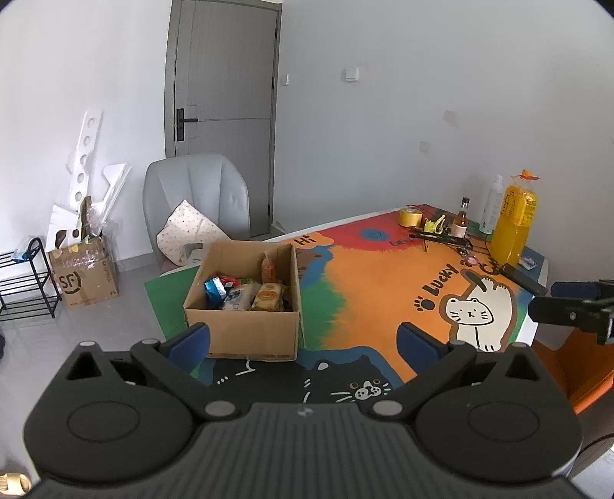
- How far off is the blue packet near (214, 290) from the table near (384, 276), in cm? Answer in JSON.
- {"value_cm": 38.3}
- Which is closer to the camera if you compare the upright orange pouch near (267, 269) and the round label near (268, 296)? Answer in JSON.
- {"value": "round label"}
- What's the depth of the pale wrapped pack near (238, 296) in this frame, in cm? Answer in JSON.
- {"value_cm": 43.7}
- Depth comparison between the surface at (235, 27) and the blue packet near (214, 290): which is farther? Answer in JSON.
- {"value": "surface at (235, 27)"}
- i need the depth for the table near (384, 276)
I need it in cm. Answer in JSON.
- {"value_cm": 64.3}
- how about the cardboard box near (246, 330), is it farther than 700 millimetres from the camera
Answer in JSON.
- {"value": false}
